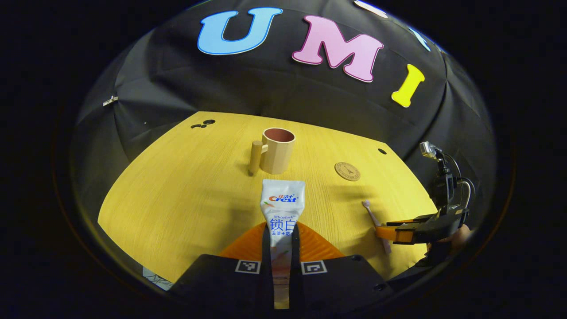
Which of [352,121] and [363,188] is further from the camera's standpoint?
[352,121]

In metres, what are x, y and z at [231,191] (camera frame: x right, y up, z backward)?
(-0.108, -0.069, -0.279)

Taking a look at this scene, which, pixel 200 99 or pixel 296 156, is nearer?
pixel 296 156

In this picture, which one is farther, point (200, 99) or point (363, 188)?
point (200, 99)

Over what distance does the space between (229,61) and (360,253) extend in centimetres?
77.0

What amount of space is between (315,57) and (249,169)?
0.503 metres

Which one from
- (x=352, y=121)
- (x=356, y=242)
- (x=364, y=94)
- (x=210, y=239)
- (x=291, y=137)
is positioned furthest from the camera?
(x=352, y=121)

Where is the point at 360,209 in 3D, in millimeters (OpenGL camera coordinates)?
(193, -132, -295)

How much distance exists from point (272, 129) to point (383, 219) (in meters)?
0.394

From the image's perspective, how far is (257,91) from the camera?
0.509m

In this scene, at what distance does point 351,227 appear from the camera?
250 mm

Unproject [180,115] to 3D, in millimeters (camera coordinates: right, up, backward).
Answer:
(-508, 266, -539)

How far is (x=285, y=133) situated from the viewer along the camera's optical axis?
13.55 inches

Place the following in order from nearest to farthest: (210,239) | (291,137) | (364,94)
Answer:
(210,239) → (291,137) → (364,94)

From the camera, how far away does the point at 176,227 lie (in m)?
0.177

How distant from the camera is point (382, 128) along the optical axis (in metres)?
0.606

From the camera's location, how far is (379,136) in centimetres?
64.9

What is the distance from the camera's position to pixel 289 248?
10.2 cm

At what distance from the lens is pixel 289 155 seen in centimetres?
32.9

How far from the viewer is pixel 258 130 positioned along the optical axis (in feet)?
1.691

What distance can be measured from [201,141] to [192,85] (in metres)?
0.349

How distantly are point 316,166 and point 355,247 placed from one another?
0.273 meters

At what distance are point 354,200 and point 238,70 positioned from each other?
0.640 meters
